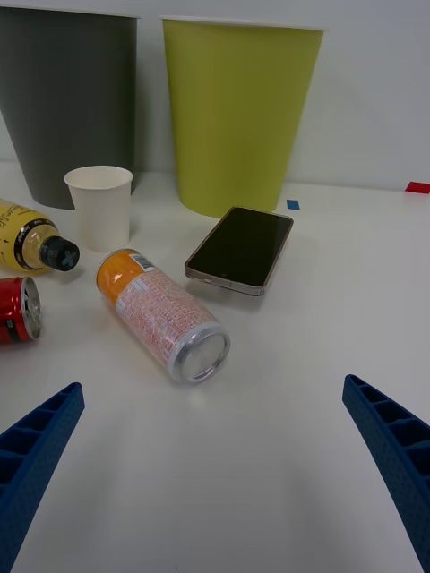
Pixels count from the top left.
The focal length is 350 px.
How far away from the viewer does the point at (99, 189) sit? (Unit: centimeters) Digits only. 35.6
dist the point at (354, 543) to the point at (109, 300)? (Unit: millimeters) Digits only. 240
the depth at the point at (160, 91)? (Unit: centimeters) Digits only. 55.9
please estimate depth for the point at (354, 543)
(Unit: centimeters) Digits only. 19.0
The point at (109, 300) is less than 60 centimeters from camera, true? yes
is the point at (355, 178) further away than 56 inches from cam no
